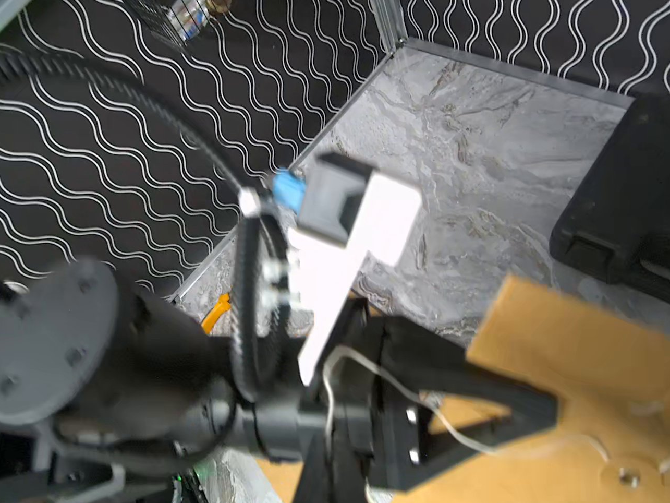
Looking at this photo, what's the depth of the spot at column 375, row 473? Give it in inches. The range from the camera to the spot at column 375, row 473 is 6.4 in.
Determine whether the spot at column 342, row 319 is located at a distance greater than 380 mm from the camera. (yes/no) no
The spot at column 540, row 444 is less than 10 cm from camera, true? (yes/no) no
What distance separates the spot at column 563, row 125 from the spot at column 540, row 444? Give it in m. Measured point to point, the spot at column 563, row 125 and the spot at column 540, row 444 are 0.451 m apart.
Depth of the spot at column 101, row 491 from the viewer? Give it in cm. The depth of the spot at column 101, row 491 is 17.8 cm.
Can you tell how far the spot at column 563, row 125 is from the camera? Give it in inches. Along the camera's viewing axis, the spot at column 563, row 125 is 18.8 in out.
